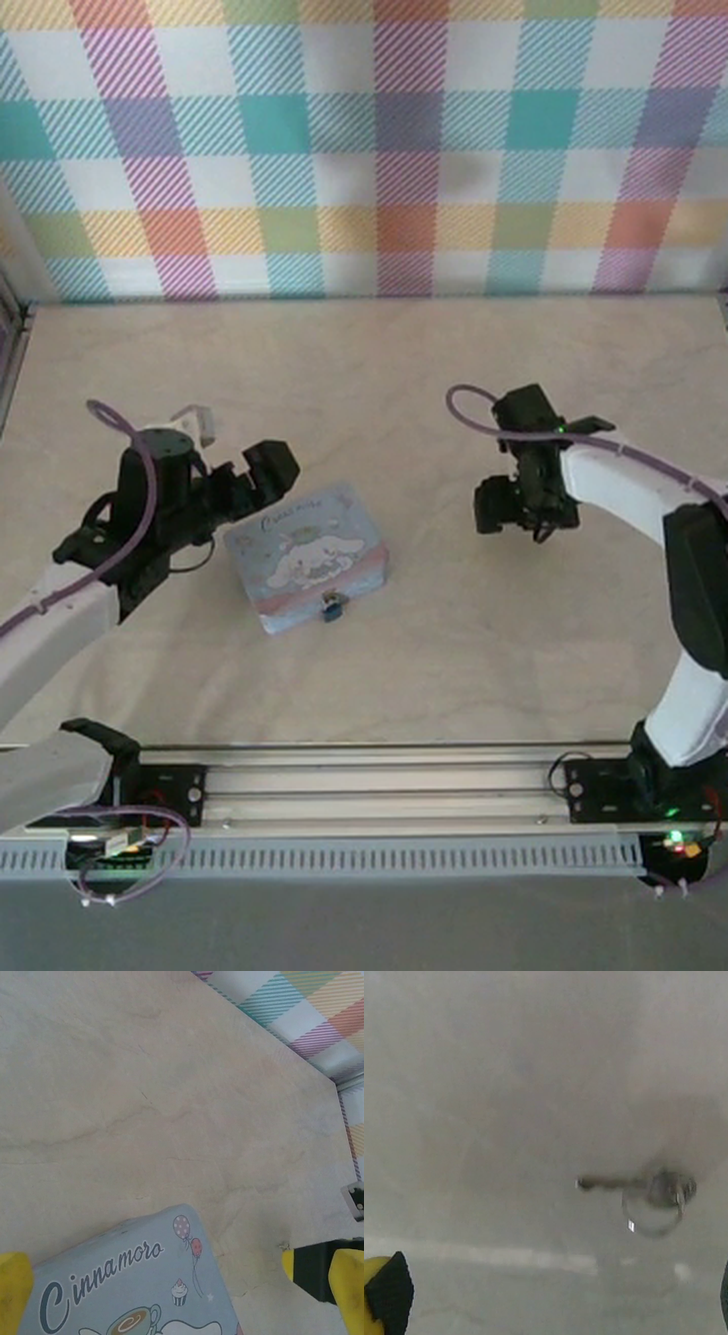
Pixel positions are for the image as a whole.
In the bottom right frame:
To point the jaws dead-on at the key @ (643, 1188), how much should they move horizontally and vertically in the gripper frame? (Unit: inches)
=> right: 0.8 inches, up: 0.1 inches
Is the key @ (643, 1188) still farther away than 2 inches along the line the tool tip is pointing? Yes or no?
=> no
